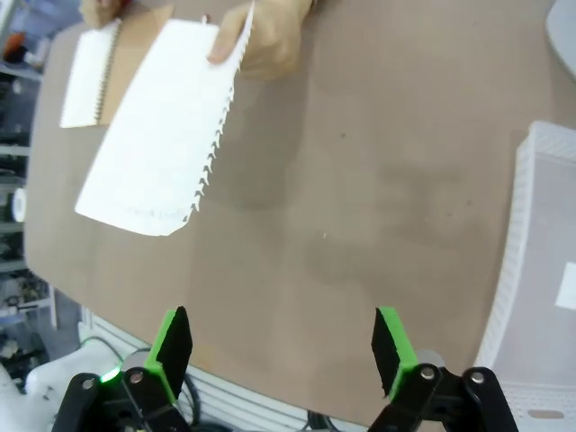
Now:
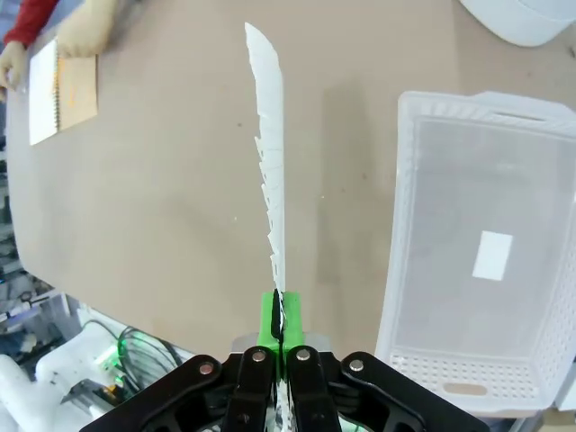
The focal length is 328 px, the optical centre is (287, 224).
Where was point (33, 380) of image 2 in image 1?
[23, 391]
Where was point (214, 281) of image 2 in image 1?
[283, 305]
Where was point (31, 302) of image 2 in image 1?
[19, 308]
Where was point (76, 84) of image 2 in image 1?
[136, 71]
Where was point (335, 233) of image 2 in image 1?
[434, 259]
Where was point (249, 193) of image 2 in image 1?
[345, 209]
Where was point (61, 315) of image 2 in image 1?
[47, 327]
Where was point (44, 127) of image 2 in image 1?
[85, 113]
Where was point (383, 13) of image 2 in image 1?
[491, 51]
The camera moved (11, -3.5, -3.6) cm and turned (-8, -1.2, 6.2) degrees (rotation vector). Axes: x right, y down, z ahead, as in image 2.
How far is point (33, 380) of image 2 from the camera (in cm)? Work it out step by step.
In image 1: (23, 391)
Lens distortion: too large to triangulate
Estimated depth ~ 58.4 cm
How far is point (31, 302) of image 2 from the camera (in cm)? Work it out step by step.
In image 1: (19, 308)
Lens distortion: too large to triangulate
Estimated depth ~ 203.9 cm
